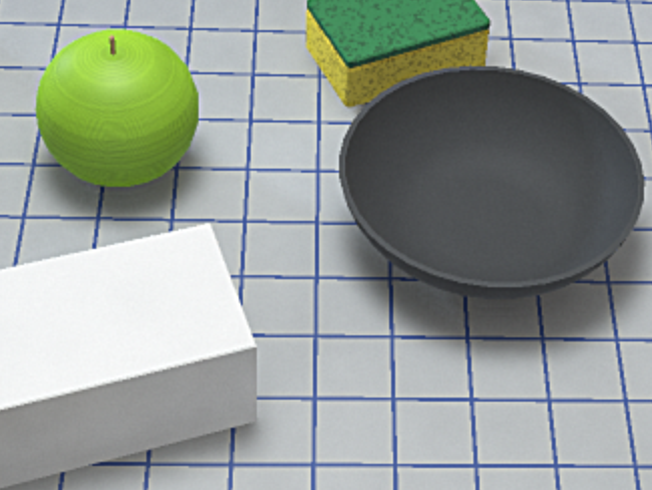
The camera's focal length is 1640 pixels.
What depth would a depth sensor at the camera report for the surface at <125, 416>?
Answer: 0.709 m.
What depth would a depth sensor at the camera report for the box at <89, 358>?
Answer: 0.696 m.
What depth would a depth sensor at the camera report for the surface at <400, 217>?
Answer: 0.819 m.
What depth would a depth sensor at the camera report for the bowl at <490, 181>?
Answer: 0.840 m.
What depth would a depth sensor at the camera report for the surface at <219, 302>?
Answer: 0.718 m.
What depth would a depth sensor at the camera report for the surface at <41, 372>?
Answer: 0.691 m.
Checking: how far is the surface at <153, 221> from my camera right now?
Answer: 0.822 m.
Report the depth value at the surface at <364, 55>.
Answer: 0.855 m.
